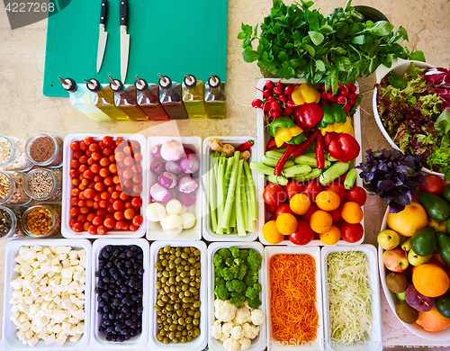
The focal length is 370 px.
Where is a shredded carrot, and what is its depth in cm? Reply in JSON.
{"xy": [293, 298], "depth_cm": 96.2}
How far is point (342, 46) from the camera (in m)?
0.822
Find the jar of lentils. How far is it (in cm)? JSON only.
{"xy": [42, 220], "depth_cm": 96.3}
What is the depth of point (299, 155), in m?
0.945
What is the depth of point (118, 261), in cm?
95.9
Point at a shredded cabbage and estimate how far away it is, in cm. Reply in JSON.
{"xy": [349, 296], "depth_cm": 96.3}
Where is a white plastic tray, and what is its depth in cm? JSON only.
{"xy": [262, 177], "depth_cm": 96.1}
